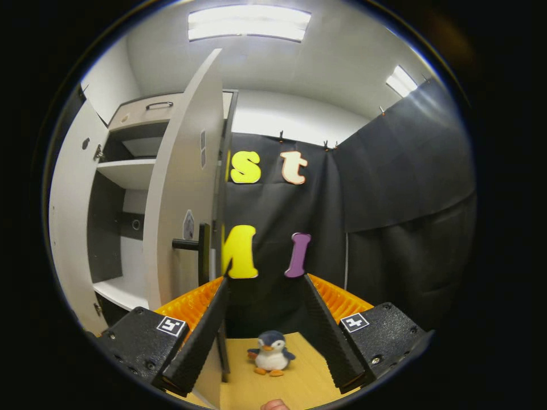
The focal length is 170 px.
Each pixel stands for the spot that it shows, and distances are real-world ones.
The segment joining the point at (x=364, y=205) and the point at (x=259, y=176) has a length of 23.7 inches.
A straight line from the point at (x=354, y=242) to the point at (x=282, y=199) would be 19.8 inches long.
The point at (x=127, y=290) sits 15.1 inches from the camera.
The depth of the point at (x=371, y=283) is 28.4 inches.
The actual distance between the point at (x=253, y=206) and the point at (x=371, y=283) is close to 31.8 inches.
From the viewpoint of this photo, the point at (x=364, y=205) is 33.6 inches away.
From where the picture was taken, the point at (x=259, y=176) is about 35.2 inches away.
